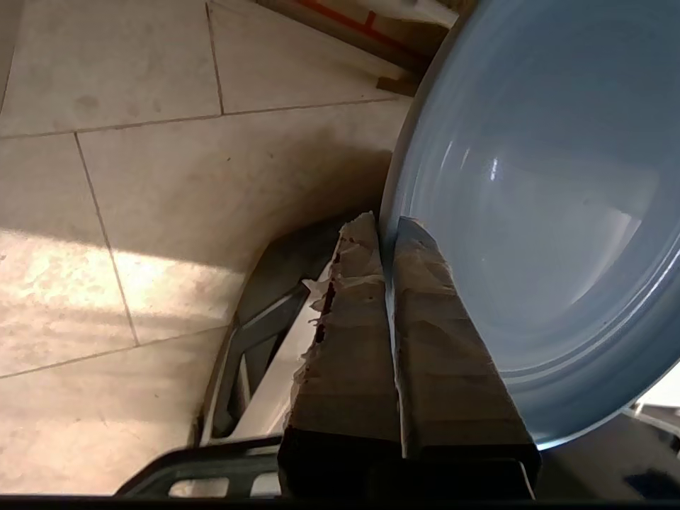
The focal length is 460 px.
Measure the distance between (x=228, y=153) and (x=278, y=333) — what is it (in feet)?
0.88

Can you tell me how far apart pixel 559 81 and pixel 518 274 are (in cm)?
7.6

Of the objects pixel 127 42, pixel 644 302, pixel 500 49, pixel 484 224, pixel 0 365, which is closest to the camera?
pixel 500 49

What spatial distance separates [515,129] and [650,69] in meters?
0.06

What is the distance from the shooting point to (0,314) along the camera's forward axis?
2.014 ft

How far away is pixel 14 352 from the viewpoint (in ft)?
2.10

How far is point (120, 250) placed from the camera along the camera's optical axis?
2.083ft

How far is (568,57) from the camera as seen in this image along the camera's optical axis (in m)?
0.16

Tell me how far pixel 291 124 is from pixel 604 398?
1.797 ft

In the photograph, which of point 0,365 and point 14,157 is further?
point 0,365

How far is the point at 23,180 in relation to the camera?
0.56 metres

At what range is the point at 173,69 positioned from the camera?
0.57 m

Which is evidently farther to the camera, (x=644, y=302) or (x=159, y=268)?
(x=159, y=268)

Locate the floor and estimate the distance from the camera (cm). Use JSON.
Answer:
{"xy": [139, 212], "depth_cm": 62.4}

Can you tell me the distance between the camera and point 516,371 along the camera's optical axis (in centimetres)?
19.4

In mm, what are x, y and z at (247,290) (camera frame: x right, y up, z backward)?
(-135, -52, -675)

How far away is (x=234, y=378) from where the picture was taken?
53.7cm

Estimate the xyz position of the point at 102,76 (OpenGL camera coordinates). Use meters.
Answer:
(-0.281, 0.212, -0.546)
